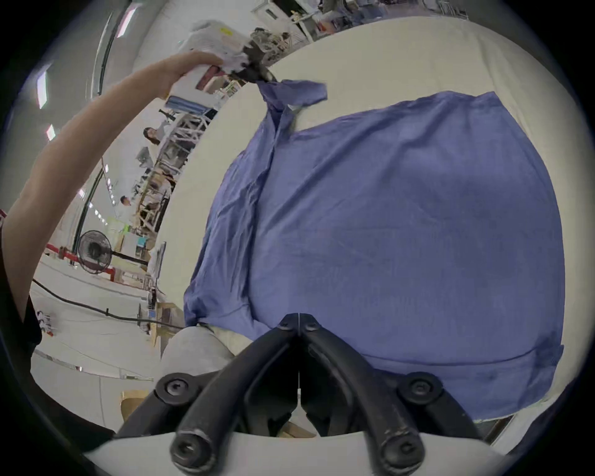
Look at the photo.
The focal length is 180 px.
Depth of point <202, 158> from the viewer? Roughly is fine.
Roughly 26in
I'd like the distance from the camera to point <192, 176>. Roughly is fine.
Roughly 26in
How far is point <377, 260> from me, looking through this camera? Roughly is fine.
Roughly 6in
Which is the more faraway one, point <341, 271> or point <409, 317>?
Point <341, 271>
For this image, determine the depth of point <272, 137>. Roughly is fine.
Roughly 13in
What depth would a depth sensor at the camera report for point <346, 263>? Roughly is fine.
Roughly 7in
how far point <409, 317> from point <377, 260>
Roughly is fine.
Roughly 2in
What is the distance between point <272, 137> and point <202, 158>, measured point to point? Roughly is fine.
Roughly 20in
